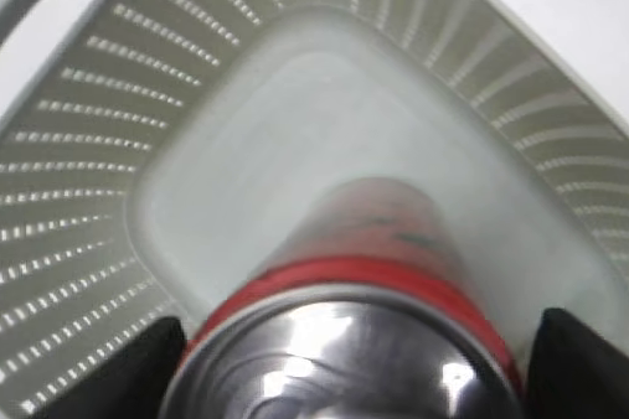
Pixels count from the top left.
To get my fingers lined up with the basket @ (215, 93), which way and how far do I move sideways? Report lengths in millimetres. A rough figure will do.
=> 53 millimetres left
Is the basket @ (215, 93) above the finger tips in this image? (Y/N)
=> Y
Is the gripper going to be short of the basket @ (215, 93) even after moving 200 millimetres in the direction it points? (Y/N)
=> N
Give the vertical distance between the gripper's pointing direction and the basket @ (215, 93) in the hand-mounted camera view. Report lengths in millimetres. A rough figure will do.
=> 27 millimetres up
